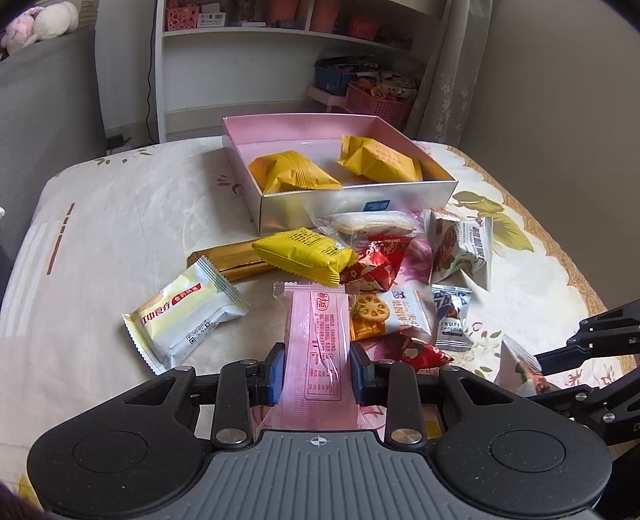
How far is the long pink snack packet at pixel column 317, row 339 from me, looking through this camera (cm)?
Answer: 14.1cm.
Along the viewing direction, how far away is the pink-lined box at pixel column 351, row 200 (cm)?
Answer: 28.6cm.
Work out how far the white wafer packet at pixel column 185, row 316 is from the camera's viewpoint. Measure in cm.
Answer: 19.7cm.
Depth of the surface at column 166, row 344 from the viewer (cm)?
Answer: 18.0cm.
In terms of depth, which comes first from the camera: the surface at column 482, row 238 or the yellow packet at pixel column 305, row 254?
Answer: The yellow packet at pixel column 305, row 254.
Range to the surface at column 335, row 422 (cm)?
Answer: 11.7cm.
